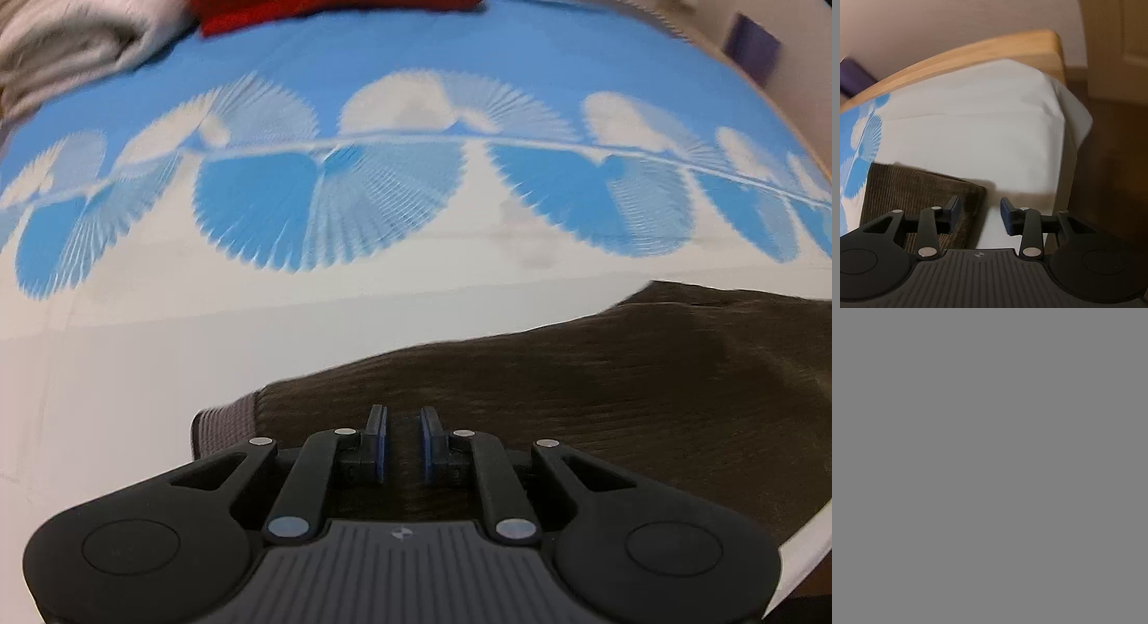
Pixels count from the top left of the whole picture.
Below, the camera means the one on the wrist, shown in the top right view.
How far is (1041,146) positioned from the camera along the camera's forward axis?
194 millimetres

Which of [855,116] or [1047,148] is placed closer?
[1047,148]

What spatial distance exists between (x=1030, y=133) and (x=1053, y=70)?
0.108 metres

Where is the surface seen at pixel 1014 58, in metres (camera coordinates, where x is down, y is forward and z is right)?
(-0.142, 0.233, 0.032)

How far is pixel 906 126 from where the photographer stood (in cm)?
33.4

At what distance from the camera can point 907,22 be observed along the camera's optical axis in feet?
1.766

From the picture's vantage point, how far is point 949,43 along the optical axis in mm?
646

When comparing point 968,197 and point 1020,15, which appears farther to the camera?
point 1020,15

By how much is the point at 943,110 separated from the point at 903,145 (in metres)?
0.109

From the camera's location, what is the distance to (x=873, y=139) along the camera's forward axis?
38.8 centimetres

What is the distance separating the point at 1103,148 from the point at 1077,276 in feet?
2.206

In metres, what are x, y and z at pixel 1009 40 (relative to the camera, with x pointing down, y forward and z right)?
(-0.181, 0.240, 0.028)

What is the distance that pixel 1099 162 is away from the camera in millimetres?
570

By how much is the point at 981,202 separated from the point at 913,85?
1.102 feet

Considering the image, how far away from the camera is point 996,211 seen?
0.189 meters

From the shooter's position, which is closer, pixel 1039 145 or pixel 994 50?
pixel 1039 145

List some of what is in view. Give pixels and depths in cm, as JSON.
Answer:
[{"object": "bed", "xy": [982, 132], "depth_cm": 23.6}]

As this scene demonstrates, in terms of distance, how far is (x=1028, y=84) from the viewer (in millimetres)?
225
